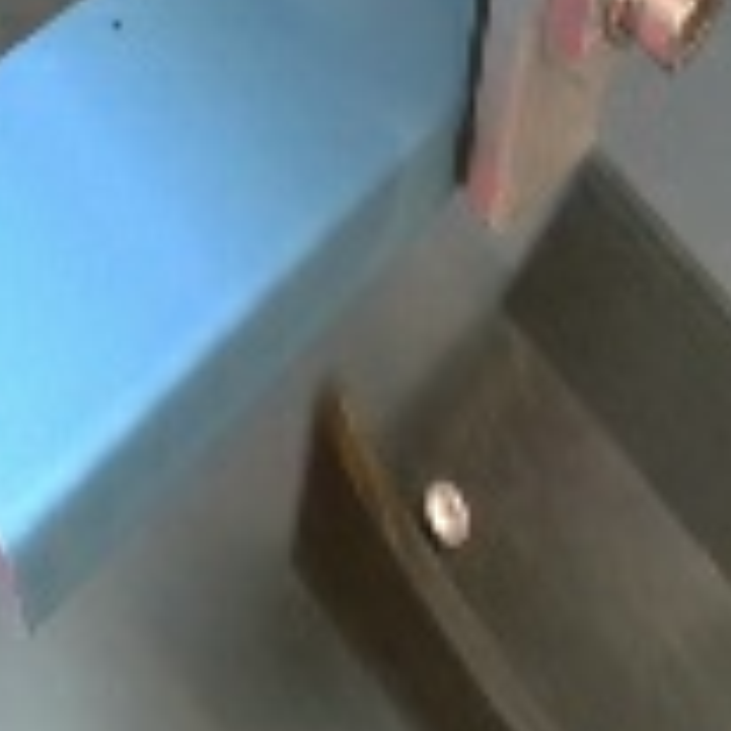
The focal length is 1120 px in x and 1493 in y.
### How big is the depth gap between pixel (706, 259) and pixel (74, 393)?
Roughly 8.4 in farther from the camera.

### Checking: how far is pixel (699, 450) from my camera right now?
I'd say 11.2 in.

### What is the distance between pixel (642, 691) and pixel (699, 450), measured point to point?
roughly 1.9 in

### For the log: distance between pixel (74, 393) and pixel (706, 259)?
Somewhere around 9.8 in.

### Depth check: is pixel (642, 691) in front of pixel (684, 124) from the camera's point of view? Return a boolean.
true

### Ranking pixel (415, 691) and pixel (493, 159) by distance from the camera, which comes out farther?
The more distant is pixel (415, 691).

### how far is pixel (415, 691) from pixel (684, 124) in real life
Roughly 6.4 in.

